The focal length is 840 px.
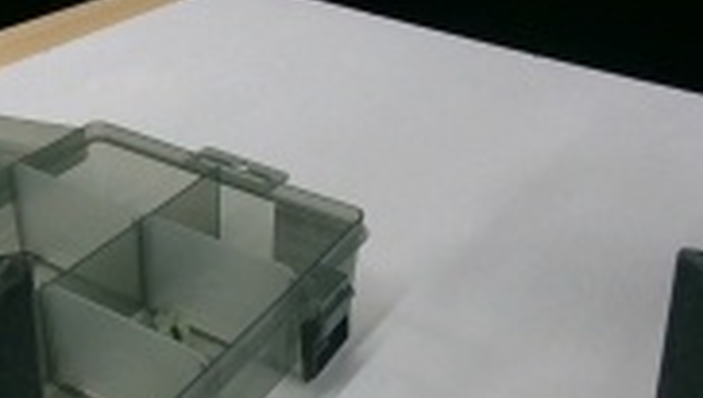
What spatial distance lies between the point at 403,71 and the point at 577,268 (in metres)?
0.215

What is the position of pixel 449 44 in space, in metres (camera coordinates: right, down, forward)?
(0.065, -0.104, 0.581)

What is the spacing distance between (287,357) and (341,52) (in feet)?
1.030

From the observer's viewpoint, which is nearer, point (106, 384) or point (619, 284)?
point (106, 384)

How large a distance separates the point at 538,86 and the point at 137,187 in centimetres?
27.9

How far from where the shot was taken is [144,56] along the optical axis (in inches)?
20.39

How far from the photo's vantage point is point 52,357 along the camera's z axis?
0.862ft

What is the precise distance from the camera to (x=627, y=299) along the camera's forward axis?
34.0cm

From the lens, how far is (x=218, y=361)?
22.6 cm

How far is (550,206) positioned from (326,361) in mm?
161

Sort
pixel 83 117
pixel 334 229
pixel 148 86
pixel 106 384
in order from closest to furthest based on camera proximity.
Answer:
pixel 106 384
pixel 334 229
pixel 83 117
pixel 148 86

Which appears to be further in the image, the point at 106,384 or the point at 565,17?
the point at 565,17

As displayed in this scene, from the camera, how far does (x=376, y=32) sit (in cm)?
59.0

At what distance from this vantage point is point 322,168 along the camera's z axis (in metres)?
0.413

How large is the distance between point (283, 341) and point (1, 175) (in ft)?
0.425

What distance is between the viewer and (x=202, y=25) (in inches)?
22.68

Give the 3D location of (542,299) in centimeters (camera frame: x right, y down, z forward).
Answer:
(7.4, 4.0, 33.4)

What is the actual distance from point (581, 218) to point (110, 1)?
0.434 m

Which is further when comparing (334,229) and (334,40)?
(334,40)

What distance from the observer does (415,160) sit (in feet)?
1.407

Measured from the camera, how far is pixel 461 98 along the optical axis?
50.2 cm

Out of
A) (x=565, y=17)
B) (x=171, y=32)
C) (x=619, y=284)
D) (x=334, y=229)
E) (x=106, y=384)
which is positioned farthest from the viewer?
(x=565, y=17)

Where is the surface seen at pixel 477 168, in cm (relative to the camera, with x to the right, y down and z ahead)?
(6.1, -1.5, 42.6)
